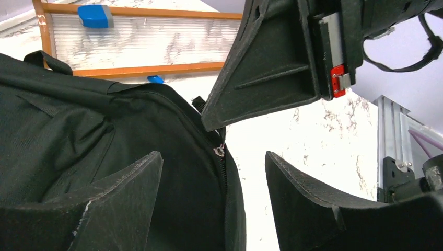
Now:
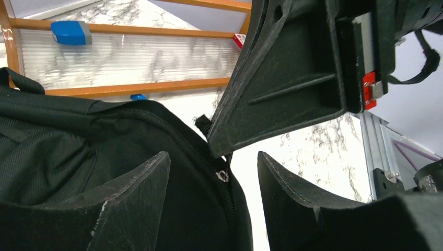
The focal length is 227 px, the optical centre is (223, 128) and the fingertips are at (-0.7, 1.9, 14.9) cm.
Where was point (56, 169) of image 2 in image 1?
[81, 140]
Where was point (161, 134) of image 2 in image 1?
[169, 113]
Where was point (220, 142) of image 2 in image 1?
[210, 119]
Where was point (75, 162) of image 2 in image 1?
[96, 135]
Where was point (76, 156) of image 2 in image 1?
[97, 130]
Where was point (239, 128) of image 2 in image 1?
[226, 108]
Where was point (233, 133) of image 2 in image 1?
[222, 112]
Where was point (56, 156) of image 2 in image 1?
[81, 129]
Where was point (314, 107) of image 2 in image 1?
[295, 93]
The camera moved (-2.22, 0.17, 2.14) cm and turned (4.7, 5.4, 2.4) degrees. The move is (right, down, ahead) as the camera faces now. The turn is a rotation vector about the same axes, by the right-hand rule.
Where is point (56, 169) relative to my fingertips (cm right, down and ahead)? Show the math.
In image 1: (81, 140)
Lens distortion: small
Without the rotation = (81, 140) rotated by (-4.7, -5.4, -2.4) degrees = (49, 167)
Parallax in x = 49 - 56 = -7 px, too small to triangulate
Depth by eye ≈ 20.3 cm
Right of the camera ≈ -15.2 cm
Down from the camera ≈ 3.8 cm
Offset = (right, down, depth) - fingertips = (-15.2, 3.8, 20.3) - (-0.7, 1.9, 14.9) = (-14.5, 1.9, 5.4) cm
Is that point where the fingertips would close? no
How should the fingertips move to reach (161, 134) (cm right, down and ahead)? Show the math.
In image 1: (169, 113)
Lens distortion: small
Without the rotation = (169, 113) rotated by (-4.7, -5.4, -2.4) degrees = (146, 134)
Parallax in x = 146 - 161 = -15 px
Pixels from centre = 146 - 223 = -77 px
Depth = (focal length × move right - pixels from centre × move ahead) / parallax = (227 × (-2.22) - (-77) × 2.14) / (-15) = (-503.94 - (-164.78)) / (-15) = -339.16 / (-15) = 22.6 cm
Right of the camera = (x - centre x) × depth / focal length = (161 - 223) × 22.6 / 227 = -6.2 cm
Down from the camera = (y - centre y) × depth / focal length = (134 - 128) × 22.6 / 227 = 0.6 cm
Offset = (right, down, depth) - fingertips = (-6.2, 0.6, 22.6) - (-0.7, 1.9, 14.9) = (-5.5, -1.3, 7.7) cm
Is that point where the fingertips would close? no
